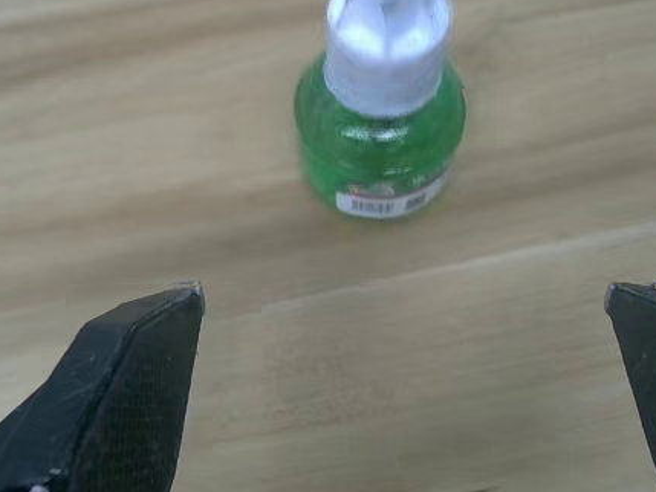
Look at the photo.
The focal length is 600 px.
Can you tell how far the point at (364, 158) is from the camera (centimetres)? Roughly is fine. Spell it out.
fourteen centimetres
How far away does the point at (522, 347) sit from the point where this was shot (centimetres)? Roughly is fine. Spell it out.
fifteen centimetres
Please estimate how far the point at (454, 431) lies from the point at (86, 288). [centimetres] Roughly is fine. Spell it out.
ten centimetres
Measure how far the point at (234, 135) and the point at (2, 106) are from each other. [centimetres] Roughly is fine. Spell it out.
seven centimetres
